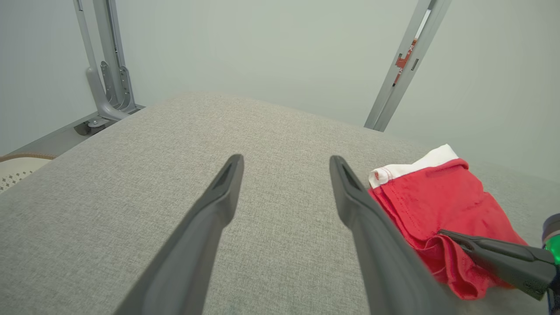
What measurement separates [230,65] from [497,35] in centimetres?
80.6

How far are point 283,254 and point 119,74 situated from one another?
3.392ft

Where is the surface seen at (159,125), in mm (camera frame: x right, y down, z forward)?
(-193, -39, 340)

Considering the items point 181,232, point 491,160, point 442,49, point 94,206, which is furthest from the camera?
point 491,160

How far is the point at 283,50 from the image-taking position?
27.51 inches

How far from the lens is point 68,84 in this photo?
0.705 metres

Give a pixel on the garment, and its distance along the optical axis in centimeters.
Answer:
(437, 201), 22.7 centimeters

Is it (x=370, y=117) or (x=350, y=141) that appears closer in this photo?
(x=350, y=141)

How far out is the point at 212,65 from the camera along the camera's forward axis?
0.778 metres

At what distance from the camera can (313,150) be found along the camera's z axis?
33.6 centimetres

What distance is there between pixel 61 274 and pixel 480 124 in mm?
1007

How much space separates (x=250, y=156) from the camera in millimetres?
299

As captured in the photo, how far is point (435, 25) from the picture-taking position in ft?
1.891

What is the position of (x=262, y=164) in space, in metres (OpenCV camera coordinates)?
(-0.023, 0.020, 0.290)

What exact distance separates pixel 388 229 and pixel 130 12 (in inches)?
40.25

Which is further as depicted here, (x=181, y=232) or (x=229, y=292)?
(x=229, y=292)

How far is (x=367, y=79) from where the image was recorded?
0.689 m

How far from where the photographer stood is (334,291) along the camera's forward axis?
0.596 ft
